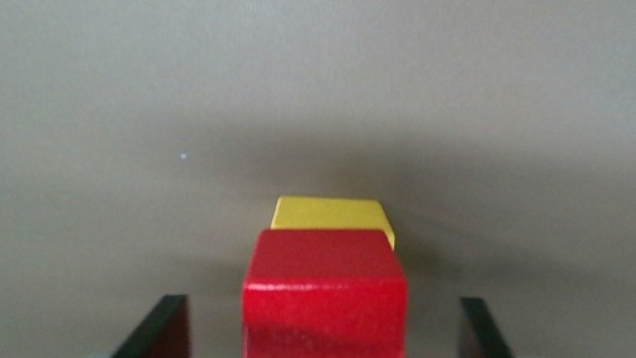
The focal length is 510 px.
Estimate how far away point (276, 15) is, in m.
0.236
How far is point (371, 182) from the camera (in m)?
0.249
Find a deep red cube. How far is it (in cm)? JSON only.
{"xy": [322, 338], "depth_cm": 15.8}
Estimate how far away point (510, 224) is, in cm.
25.8
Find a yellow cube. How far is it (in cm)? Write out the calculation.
Pixel: (333, 213)
Edge pixels: (276, 207), (390, 226)
Apparent size = √((390 − 276)² + (226 − 207)²) = 116 px
Real size ≈ 5.2 cm
Depth = focal length × real size ÷ apparent size = 510 × 5.2 ÷ 116 = 22.9 cm
